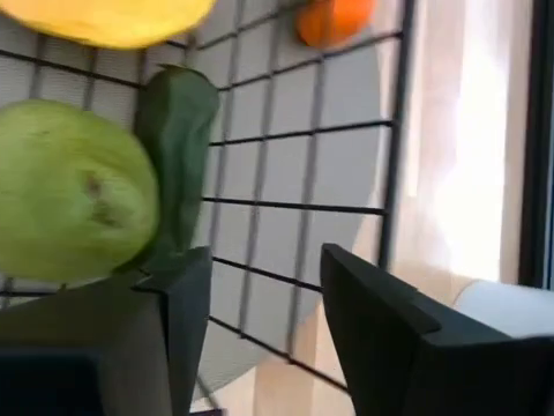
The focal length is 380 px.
Operator: How far does the hand have to reach forward to get level with the yellow-orange squash located at (111, 23)?
Robot: Approx. 0.076 m.
Operator: Lining up with the yellow-orange squash located at (111, 23) — what's the left/right and up/down move for the gripper?
Robot: Needs 0.057 m to the left and 0.073 m up to point at the yellow-orange squash located at (111, 23).
Operator: Tool frame: the green cucumber-like vegetable's up/down offset from the tool axis?
Robot: Target offset 0.028 m up.
Operator: How far across, left or right, is the green cucumber-like vegetable from the jaws?
Robot: Maybe 0.031 m to the left.
Operator: Along the approach direction, how far is the green cucumber-like vegetable past the fingertips?
Robot: 0.078 m more.
